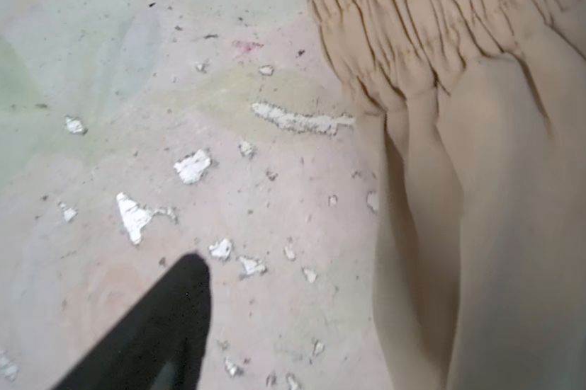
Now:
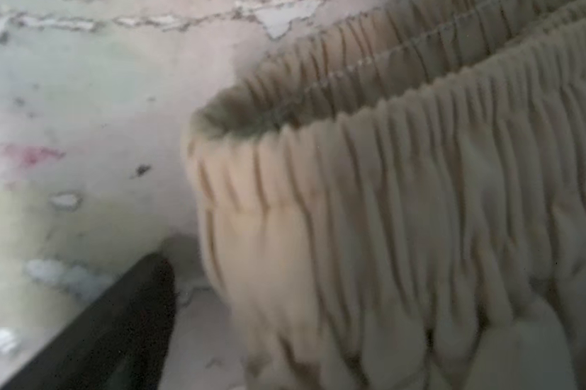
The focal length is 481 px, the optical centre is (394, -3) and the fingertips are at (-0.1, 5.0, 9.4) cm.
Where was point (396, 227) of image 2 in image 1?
[403, 13]
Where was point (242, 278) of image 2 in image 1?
[336, 52]
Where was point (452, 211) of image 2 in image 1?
[434, 4]
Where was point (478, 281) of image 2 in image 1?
[457, 41]
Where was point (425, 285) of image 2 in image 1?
[426, 43]
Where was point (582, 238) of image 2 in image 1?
[531, 19]
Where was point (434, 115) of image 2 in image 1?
out of view
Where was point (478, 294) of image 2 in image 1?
[458, 47]
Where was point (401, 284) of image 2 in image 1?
[413, 43]
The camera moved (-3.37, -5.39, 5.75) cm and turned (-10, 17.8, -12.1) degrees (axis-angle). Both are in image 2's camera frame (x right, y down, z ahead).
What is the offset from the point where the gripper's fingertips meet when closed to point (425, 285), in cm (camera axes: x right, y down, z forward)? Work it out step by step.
Same point in image 1: (426, 43)
Lens distortion: small
Without the rotation = (426, 43) rotated by (10, -17.8, 12.1) degrees = (273, -51)
Disparity in y = -51 - 285 = -336 px
Pixels from centre = -51 - (-3) = -48 px
Depth = (focal length · move down - pixels from centre · move ahead) / disparity = (481 · (-5.39) - (-48) · 5.75) / (-336) = (-2592.59 - (-276)) / (-336) = -2316.59 / (-336) = 6.9 cm
Right of the camera ≈ 0.4 cm
Down from the camera ≈ 3.9 cm
From the fingertips = (right, down, depth) - fingertips = (0.4, 3.9, 6.9) - (-0.1, 5.0, 9.4) = (0.5, -1.1, -2.5) cm
Would the fingertips close on that exact spot? no
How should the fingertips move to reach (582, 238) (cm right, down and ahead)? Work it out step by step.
Same point in image 1: (531, 19)
Lens distortion: small
Without the rotation = (531, 19) rotated by (10, -17.8, 12.1) degrees = (380, -53)
Disparity in y = -53 - 238 = -291 px
Pixels from centre = -53 - (-3) = -50 px
Depth = (focal length · move down - pixels from centre · move ahead) / disparity = (481 · (-5.39) - (-50) · 5.75) / (-291) = (-2592.59 - (-287.5)) / (-291) = -2305.09 / (-291) = 7.9 cm
Right of the camera ≈ 3.1 cm
Down from the camera ≈ 3.7 cm
From the fingertips = (right, down, depth) - fingertips = (3.1, 3.7, 7.9) - (-0.1, 5.0, 9.4) = (3.2, -1.3, -1.5) cm
Would the fingertips close on that exact spot? no
